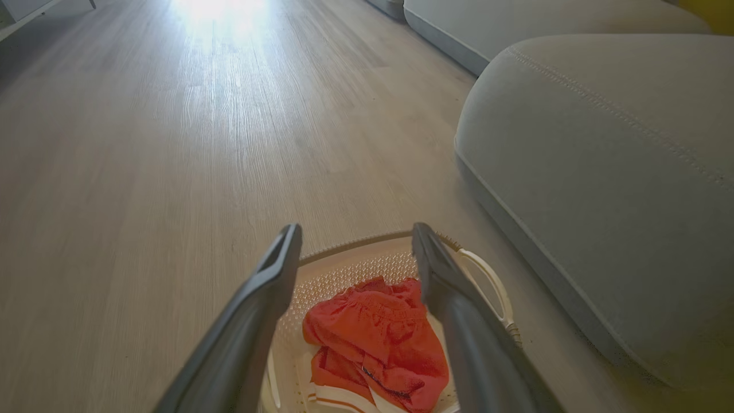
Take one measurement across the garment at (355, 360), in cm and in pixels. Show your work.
Actual size ≈ 18.0 cm
Opposite edges: (312, 376), (434, 334)
Apparent size = √((434 - 312)² + (376 - 334)²) = 129 px
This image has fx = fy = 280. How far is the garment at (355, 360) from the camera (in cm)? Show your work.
Distance from the camera = focal length · actual size / apparent size = 280 · 18.0 / 129 = 39.1 cm
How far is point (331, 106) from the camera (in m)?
0.951
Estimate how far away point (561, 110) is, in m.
0.401
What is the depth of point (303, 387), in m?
0.388
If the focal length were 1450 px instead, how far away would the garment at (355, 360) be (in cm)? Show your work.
Distance from the camera = focal length · actual size / apparent size = 1450 · 18.0 / 129 = 202.3 cm
